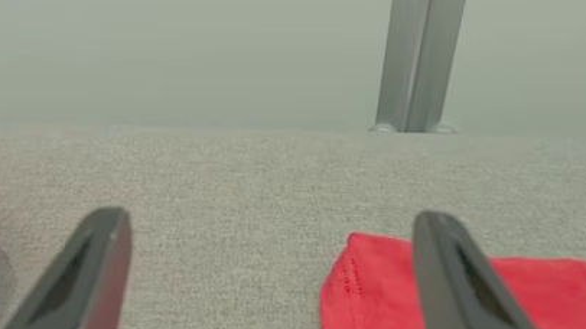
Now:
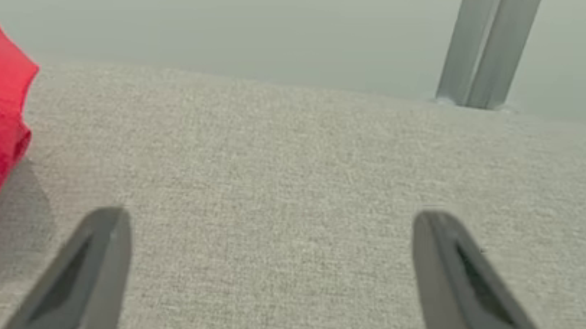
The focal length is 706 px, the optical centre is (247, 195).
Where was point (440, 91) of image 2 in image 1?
[379, 118]
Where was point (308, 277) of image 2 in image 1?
[246, 300]
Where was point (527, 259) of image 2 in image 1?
hidden
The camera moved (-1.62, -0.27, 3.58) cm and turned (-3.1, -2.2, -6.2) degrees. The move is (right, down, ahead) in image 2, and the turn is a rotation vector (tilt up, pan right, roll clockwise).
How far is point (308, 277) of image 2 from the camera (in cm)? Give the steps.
Same point in image 1: (246, 300)
Lens distortion: small
With the camera's turn undone = (246, 300) rotated by (3.1, 2.2, 6.2) degrees = (264, 262)
Shift in x = 264 − 308 = -44 px
Pixels from centre = 264 − 247 = 17 px
Depth = (focal length × move right − pixels from centre × move ahead) ÷ shift = (706 × (-1.62) − 17 × 3.58) ÷ (-44) = (-1143.72 − 60.86) ÷ (-44) = -1204.58 ÷ (-44) = 27.4 cm
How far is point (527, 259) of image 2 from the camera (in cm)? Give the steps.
Same point in image 1: hidden, so can't triangulate
Depth ≈ 29.7 cm
